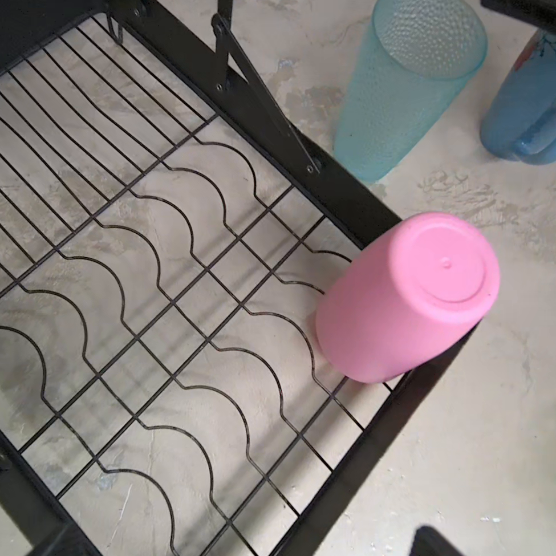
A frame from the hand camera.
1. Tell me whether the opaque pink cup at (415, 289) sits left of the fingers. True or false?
false
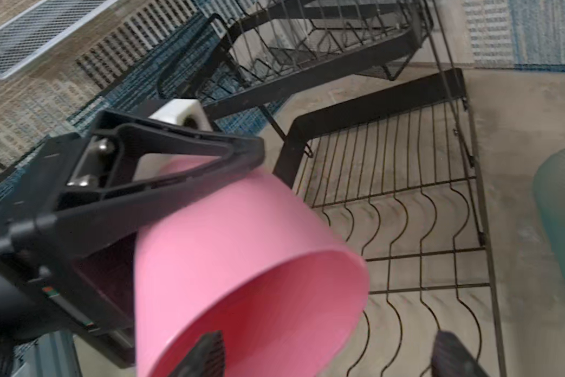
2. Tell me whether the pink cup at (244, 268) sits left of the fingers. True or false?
true
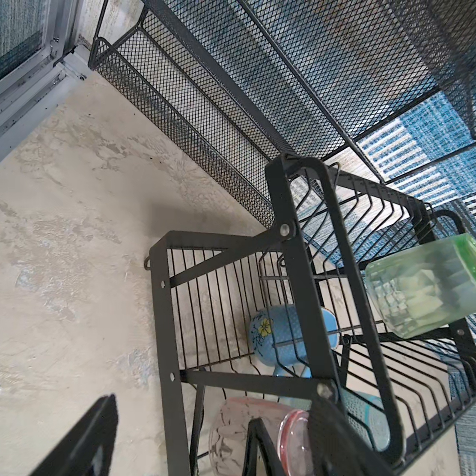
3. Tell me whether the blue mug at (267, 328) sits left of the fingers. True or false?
false
